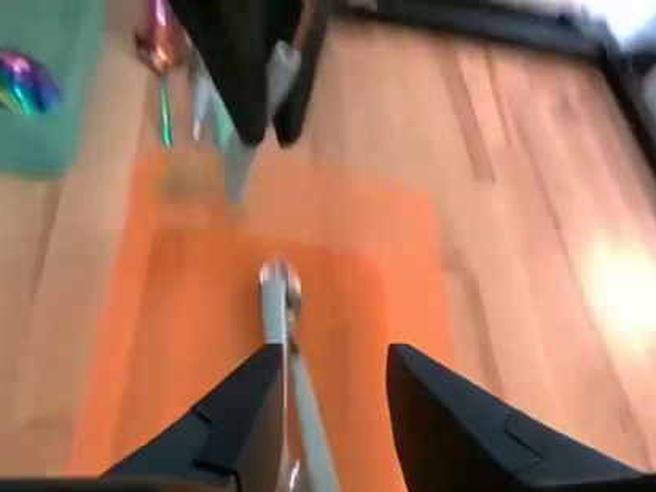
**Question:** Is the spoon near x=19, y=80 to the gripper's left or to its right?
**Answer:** Left

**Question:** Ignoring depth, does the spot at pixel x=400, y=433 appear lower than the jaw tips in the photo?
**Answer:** Yes

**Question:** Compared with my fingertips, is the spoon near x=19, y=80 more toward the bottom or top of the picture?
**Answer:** Top

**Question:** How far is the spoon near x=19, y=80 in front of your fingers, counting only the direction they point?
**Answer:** Approximately 31.5 cm

